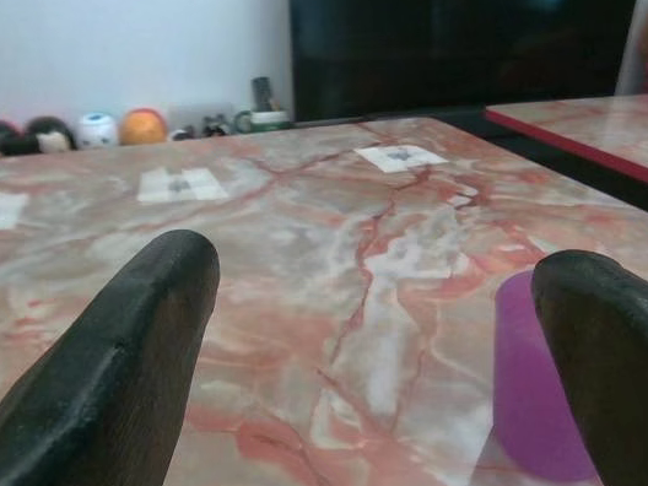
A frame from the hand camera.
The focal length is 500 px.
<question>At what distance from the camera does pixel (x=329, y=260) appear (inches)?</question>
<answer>17 in</answer>
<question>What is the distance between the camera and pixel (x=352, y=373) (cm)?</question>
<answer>31 cm</answer>
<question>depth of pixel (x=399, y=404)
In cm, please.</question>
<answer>28 cm</answer>
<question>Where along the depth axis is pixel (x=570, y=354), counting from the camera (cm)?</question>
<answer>9 cm</answer>
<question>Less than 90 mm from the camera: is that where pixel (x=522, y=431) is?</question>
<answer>nope</answer>
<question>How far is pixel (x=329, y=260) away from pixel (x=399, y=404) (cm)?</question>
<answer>17 cm</answer>
